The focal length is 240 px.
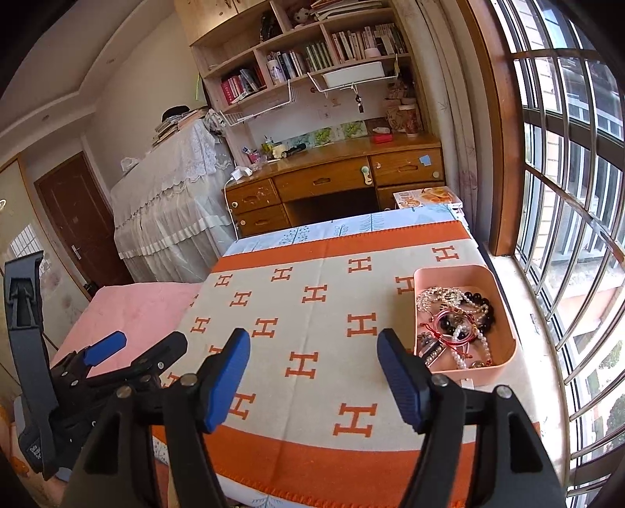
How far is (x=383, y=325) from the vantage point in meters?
0.344

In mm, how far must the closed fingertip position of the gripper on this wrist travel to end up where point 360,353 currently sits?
217

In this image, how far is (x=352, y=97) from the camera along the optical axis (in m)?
1.211

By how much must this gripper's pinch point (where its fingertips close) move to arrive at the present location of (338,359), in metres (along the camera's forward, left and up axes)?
(0.194, -0.034, -0.092)

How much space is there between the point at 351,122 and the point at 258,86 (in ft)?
2.124

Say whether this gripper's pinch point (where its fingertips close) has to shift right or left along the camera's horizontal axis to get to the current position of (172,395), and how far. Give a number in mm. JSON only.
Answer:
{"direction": "left", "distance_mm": 50}

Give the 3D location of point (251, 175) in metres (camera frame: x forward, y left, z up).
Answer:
(1.281, 0.358, 0.546)

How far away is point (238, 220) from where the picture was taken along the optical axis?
137.1 cm

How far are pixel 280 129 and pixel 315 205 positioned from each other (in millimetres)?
649

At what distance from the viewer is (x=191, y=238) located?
143.2cm

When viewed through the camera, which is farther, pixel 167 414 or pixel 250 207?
pixel 250 207

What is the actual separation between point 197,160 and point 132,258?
129.1cm

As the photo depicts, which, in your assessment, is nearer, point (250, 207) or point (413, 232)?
point (413, 232)

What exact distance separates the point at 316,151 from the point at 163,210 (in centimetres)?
110.3

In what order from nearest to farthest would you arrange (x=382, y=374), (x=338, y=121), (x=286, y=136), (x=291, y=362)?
(x=382, y=374) → (x=291, y=362) → (x=338, y=121) → (x=286, y=136)

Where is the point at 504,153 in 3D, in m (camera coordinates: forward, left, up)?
(0.541, -0.645, 0.392)

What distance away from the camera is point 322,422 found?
0.255 m

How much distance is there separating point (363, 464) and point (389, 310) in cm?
23.4

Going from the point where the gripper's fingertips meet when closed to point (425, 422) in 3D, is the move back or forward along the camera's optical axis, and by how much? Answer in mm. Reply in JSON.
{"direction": "back", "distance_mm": 68}

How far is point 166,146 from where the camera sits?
129.3cm

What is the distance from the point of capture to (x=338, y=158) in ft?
3.327

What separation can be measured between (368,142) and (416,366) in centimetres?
131.0

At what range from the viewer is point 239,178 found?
1305 mm

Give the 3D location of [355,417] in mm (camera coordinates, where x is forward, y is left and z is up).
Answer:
(247, -51, -180)

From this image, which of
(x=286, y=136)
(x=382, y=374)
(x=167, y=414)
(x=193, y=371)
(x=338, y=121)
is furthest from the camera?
(x=286, y=136)

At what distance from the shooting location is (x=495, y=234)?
0.764 m

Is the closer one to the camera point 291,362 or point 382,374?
point 382,374
